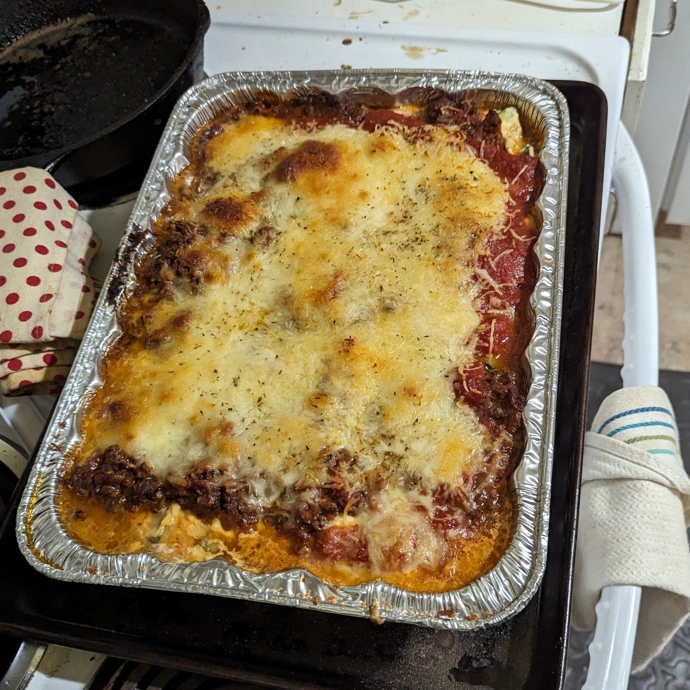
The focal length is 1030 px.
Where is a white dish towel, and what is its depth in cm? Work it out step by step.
Pixel: (636, 517)
Edge pixels: (632, 389), (640, 668)
Span in pixels = √((640 − 632)² + (668 − 389)²) = 279 px
Real span ≈ 15.0 cm
Distance = focal length × real span ÷ span in pixels = 1030 × 15.0 ÷ 279 = 55.4 cm
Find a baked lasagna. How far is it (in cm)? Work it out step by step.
Pixel: (324, 345)
Edge pixels: (204, 559), (460, 97)
Span in pixels = √((460 − 204)² + (559 − 97)²) = 528 px
Real span ≈ 29.0 cm
Distance = focal length × real span ÷ span in pixels = 1030 × 29.0 ÷ 528 = 56.6 cm
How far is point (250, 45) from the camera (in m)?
0.746
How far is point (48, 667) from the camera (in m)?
0.539
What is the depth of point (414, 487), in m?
0.527
